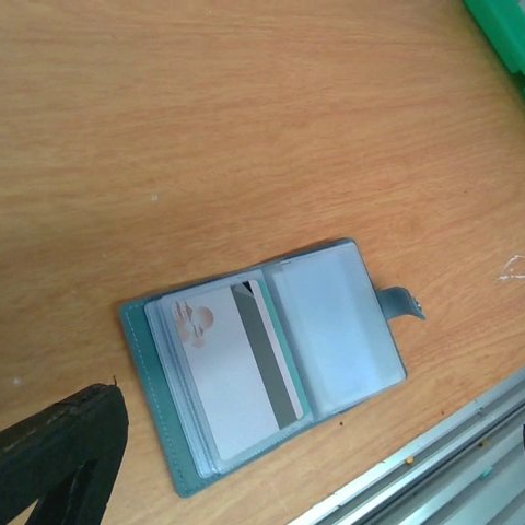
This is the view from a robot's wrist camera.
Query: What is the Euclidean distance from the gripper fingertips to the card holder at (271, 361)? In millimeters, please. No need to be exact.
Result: 153 mm
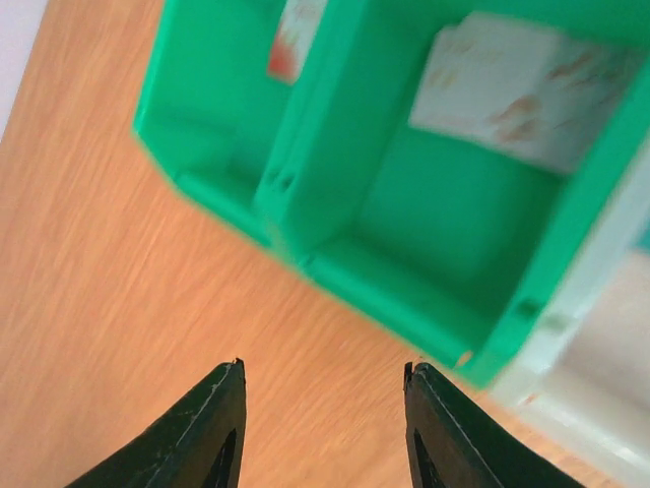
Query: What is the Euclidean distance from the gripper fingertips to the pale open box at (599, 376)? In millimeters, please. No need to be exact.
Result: 164 mm
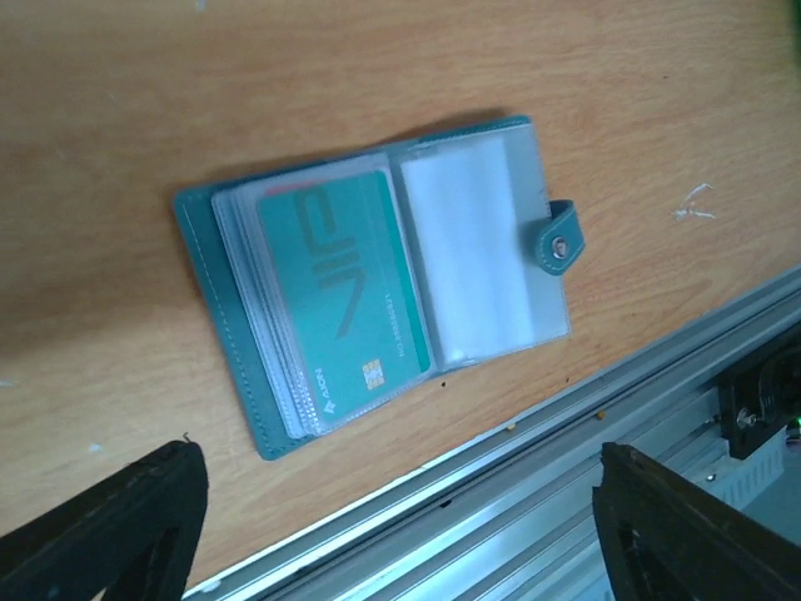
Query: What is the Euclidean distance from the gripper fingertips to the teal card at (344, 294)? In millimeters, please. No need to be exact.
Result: 97 mm
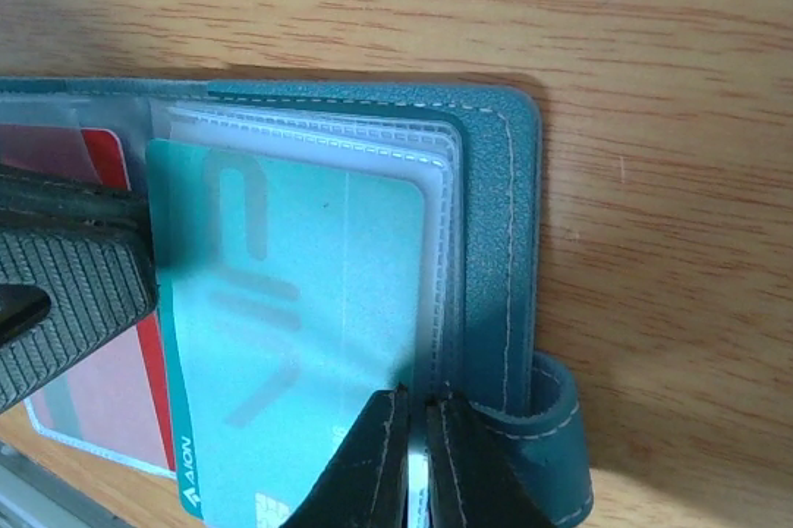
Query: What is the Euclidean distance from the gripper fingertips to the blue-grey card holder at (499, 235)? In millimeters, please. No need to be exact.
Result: 35 mm
